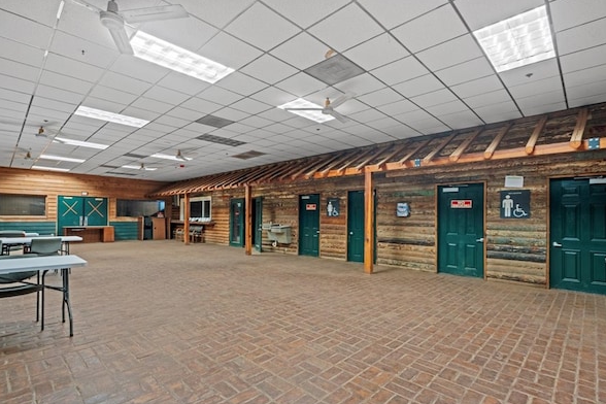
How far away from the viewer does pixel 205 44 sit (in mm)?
3478

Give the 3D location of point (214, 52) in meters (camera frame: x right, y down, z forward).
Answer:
(-1.02, -1.73, 3.63)

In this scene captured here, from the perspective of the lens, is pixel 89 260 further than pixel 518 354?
Yes

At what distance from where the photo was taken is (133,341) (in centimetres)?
320

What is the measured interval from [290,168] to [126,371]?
7.65 meters

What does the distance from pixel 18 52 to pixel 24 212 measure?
41.2 feet

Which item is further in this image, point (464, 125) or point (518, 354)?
point (464, 125)

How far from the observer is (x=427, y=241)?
24.2 ft

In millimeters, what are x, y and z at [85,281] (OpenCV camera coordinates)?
(-4240, 1557, 5944)

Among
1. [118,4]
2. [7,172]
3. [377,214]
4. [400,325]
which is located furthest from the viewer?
[7,172]

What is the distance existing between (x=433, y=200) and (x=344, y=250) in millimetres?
2879

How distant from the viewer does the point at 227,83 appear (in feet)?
14.8

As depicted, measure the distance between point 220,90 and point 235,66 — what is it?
829 millimetres

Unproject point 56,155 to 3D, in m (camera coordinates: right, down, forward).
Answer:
(-7.77, -1.47, 9.67)

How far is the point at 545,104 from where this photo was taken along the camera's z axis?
5331mm

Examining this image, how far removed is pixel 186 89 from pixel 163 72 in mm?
544

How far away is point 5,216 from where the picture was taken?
39.7ft

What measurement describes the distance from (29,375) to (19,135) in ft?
23.5

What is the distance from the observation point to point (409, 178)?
7724 millimetres

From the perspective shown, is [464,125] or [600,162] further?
[464,125]

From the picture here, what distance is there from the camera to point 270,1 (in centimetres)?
278

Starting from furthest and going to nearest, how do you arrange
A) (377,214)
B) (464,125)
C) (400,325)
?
(377,214)
(464,125)
(400,325)

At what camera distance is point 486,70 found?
13.5 feet
